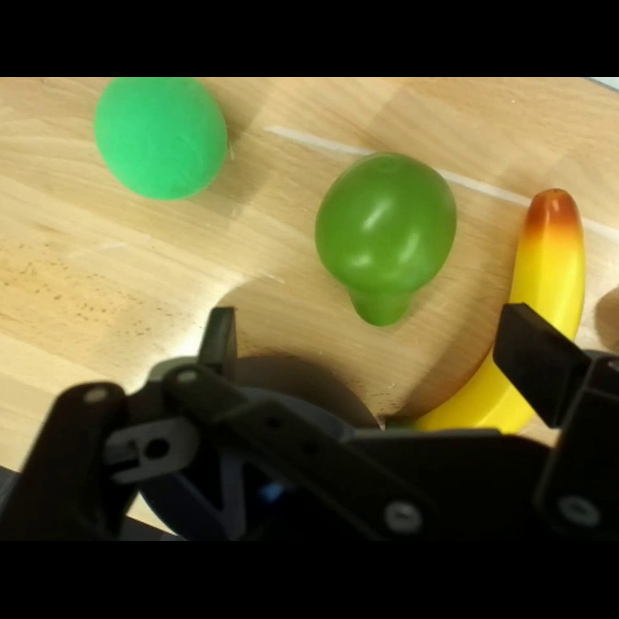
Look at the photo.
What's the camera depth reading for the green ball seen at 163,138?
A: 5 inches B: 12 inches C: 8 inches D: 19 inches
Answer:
C: 8 inches
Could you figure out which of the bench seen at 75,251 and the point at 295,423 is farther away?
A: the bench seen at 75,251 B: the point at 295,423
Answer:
A: the bench seen at 75,251
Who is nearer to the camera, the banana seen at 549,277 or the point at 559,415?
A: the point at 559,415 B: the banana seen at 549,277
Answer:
A: the point at 559,415
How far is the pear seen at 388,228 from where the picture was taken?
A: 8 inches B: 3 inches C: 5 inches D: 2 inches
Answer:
A: 8 inches
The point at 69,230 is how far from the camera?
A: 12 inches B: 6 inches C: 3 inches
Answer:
A: 12 inches
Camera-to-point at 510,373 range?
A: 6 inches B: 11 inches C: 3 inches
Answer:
A: 6 inches
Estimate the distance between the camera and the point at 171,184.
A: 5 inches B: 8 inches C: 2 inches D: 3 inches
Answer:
B: 8 inches
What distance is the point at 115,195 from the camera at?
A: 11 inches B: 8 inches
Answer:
A: 11 inches
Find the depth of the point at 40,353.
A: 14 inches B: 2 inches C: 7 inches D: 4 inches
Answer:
A: 14 inches
